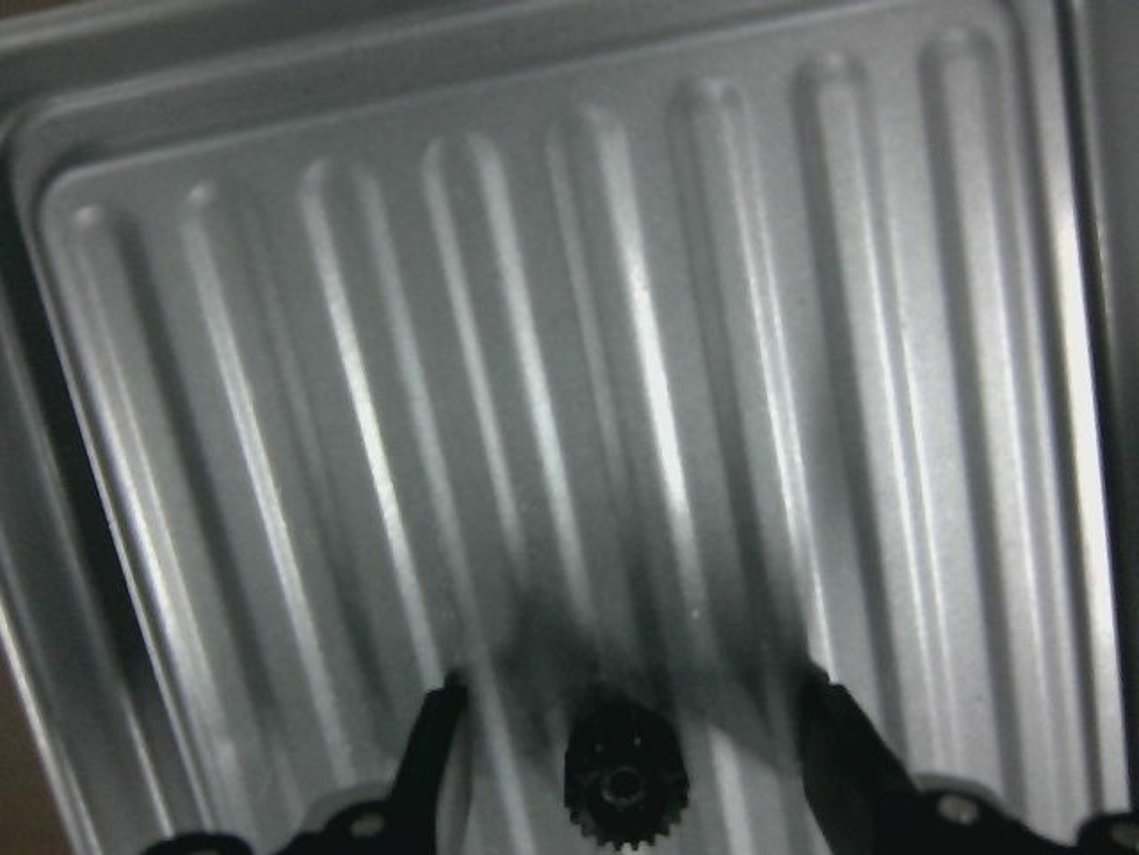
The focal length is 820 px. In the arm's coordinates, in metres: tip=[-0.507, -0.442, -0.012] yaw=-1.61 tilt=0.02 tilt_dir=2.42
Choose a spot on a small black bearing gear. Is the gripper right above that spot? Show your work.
Small black bearing gear: pixel (627, 779)
Going straight down, the gripper lands at: (635, 731)
Error right in the image ≈ -0.002 m
Error up in the image ≈ 0.000 m
Image right, in the arm's axes = (cos(yaw), sin(yaw)) = (cos(-1.61), sin(-1.61)) = (-0.039, -0.999)
Image up, in the arm's axes = (-sin(yaw), cos(yaw)) = (0.999, -0.039)
Move = error right × image right + error up × image up = -0.002 × (-0.039, -0.999) + 0.000 × (0.999, -0.039) = (0.000, 0.002) m
New position = tip + move = (-0.507, -0.442) + (0.000, 0.002) = (-0.507, -0.440) m
Length of the move = √(0.000² + 0.002²) = 0.002 m
Lined up (within 0.02 m)? 0.002 < 0.02, so yes
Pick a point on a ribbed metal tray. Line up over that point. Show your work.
Ribbed metal tray: pixel (543, 348)
Going straight down, the gripper lands at: (635, 731)
Error right in the image ≈ -0.015 m
Error up in the image ≈ 0.074 m
Image right, in the arm's axes = (cos(yaw), sin(yaw)) = (cos(-1.61), sin(-1.61)) = (-0.039, -0.999)
Image up, in the arm's axes = (-sin(yaw), cos(yaw)) = (0.999, -0.039)
Move = error right × image right + error up × image up = -0.015 × (-0.039, -0.999) + 0.074 × (0.999, -0.039) = (0.075, 0.012) m
New position = tip + move = (-0.507, -0.442) + (0.075, 0.012) = (-0.432, -0.430) m
Length of the move = √(0.075² + 0.012²) = 0.076 m
Lined up to begin with (within 0.02 m)? 0.076 ≥ 0.02, so no
